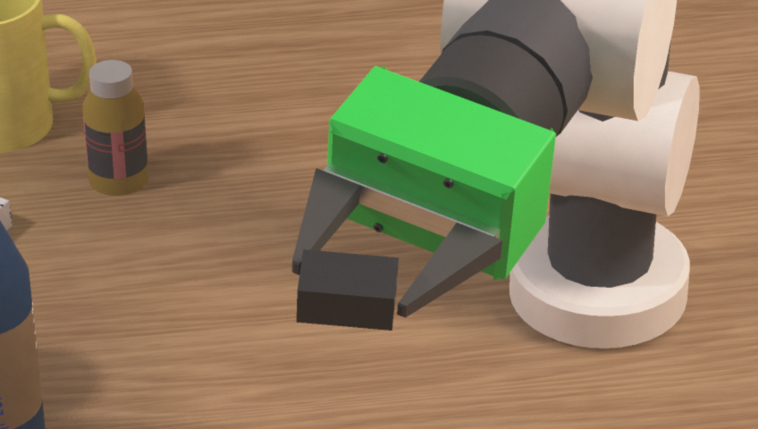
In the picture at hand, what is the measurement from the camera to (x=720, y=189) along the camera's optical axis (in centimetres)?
184.3

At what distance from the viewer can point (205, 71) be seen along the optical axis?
1.971 meters

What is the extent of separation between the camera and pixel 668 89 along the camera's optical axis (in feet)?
5.315

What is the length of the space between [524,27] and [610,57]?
0.157ft

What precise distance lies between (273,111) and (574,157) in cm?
36.6

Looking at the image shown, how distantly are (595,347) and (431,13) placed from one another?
44.0 centimetres

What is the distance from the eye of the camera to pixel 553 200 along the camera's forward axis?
5.522ft

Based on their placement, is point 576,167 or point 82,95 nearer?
point 576,167

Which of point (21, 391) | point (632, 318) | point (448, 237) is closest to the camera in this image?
point (448, 237)

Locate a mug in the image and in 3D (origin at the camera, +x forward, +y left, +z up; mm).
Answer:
(31, 71), at (1859, 253, 104)

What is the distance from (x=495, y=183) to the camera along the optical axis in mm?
1158

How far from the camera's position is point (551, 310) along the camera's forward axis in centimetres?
168.6

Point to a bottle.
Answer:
(114, 130)

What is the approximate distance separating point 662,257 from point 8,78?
494mm

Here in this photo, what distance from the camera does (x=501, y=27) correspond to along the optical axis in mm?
1232

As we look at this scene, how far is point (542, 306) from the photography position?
1690mm

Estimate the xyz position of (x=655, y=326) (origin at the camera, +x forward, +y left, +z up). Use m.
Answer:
(1.693, -0.184, -0.074)

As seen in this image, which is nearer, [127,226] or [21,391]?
[21,391]

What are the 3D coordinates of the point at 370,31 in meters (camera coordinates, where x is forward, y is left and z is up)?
(2.018, 0.007, 0.144)
